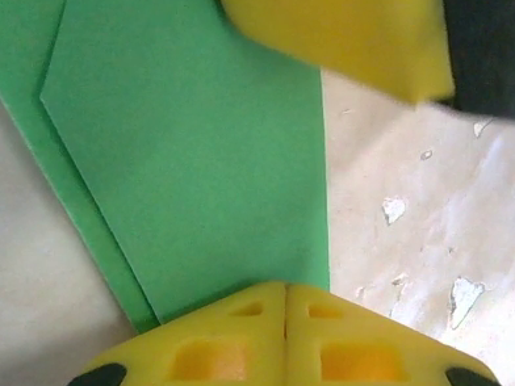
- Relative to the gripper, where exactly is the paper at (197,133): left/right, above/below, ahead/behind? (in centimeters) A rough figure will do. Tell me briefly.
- It's 1 centimeter to the left, 4 centimeters up and 0 centimeters forward.
